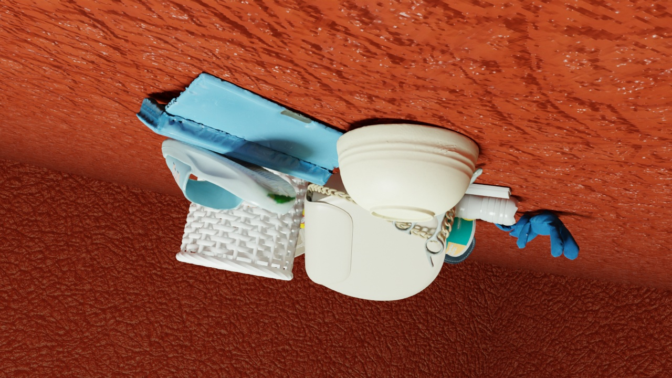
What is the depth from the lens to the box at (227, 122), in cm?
55.7
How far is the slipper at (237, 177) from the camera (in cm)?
59.5
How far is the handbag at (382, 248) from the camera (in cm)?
71.5
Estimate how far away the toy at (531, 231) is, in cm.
79.7
